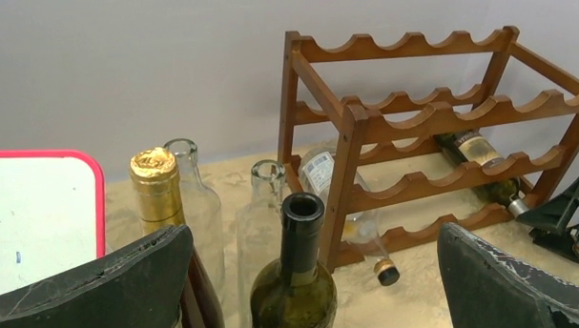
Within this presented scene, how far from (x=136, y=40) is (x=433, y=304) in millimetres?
555

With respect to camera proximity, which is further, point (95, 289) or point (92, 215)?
point (92, 215)

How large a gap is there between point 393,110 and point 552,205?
0.975 feet

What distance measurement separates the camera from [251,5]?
0.625 meters

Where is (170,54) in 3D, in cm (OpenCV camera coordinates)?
(-17.3, -16.1, 62.5)

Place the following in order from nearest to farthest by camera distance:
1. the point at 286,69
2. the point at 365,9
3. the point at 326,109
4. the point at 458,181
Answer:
the point at 326,109, the point at 458,181, the point at 286,69, the point at 365,9

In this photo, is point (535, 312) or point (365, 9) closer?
point (535, 312)

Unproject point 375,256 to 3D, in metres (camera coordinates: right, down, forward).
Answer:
(0.118, 0.125, 0.550)

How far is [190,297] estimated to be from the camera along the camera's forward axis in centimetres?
33.0

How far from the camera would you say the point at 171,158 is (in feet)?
0.860

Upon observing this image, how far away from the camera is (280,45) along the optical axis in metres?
0.684

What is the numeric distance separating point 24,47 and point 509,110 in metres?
0.622

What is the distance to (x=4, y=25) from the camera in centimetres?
52.9

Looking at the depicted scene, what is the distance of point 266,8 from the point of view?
638 mm

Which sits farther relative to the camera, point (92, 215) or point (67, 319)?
point (92, 215)

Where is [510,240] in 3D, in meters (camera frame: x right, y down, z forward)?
(0.375, 0.130, 0.655)

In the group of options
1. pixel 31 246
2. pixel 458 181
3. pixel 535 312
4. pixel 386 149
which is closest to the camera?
pixel 535 312

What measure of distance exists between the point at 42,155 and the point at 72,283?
30.3 cm

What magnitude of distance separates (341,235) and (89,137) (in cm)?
41.2

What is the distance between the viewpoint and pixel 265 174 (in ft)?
1.180

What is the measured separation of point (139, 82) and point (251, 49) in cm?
17.6

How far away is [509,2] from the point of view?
77.1 cm

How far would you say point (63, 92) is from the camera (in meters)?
0.602
